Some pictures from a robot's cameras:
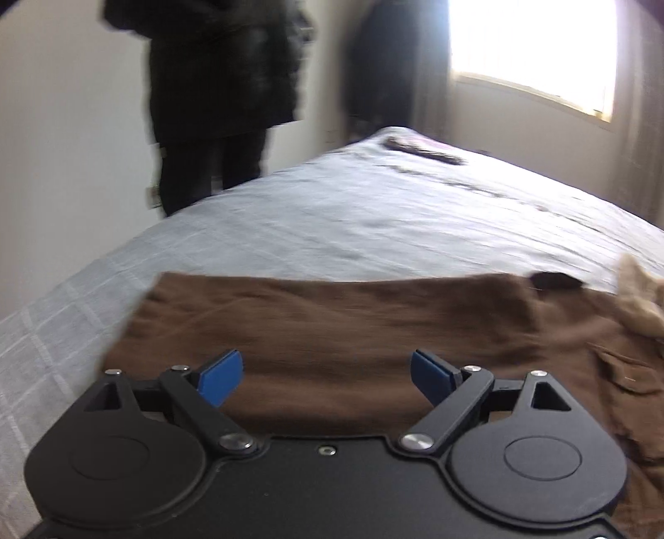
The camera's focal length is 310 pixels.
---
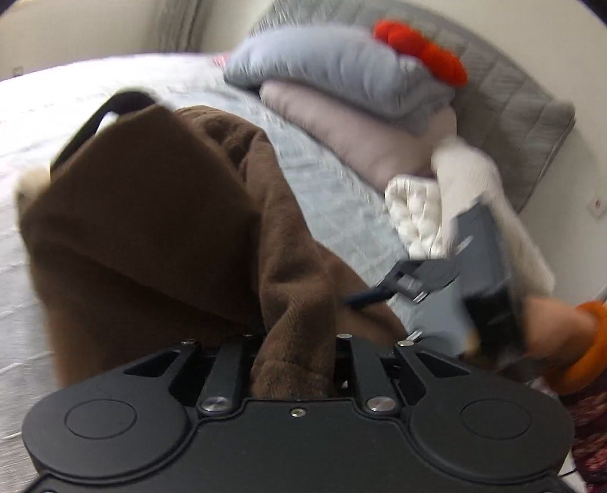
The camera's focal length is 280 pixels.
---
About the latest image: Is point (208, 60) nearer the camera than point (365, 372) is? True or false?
false

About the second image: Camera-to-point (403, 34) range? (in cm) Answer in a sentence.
From where the picture was taken, point (403, 34) is about 63.1 centimeters away.

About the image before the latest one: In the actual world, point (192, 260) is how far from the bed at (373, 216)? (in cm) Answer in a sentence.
Between point (192, 260) and the bed at (373, 216), the distance is 30.3 centimeters.

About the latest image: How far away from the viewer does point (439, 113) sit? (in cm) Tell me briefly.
The range from the camera to point (439, 113) is 70.2 centimeters.

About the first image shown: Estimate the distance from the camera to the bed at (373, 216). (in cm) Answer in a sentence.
Relative to the camera, the bed at (373, 216) sits at a depth of 51.8 centimeters.

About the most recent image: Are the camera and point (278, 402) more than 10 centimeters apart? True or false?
false

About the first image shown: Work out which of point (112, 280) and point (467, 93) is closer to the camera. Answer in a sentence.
From the camera's viewpoint, the closer of point (112, 280) and point (467, 93) is point (112, 280).

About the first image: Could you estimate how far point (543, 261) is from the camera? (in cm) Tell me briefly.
The distance between the lens and point (543, 261) is 42.5 centimeters.

